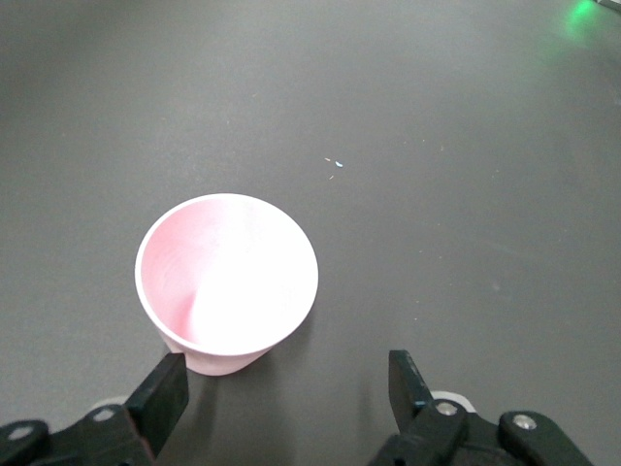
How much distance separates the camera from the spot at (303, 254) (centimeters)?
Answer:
About 17.9 centimeters.
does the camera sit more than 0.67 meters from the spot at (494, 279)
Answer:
No.
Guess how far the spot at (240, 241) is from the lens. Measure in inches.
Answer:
About 7.9 inches.
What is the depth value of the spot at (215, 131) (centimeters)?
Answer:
About 30.7 centimeters.
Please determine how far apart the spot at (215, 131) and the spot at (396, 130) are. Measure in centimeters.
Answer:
About 17.9 centimeters.
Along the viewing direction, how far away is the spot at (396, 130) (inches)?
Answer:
About 14.8 inches.
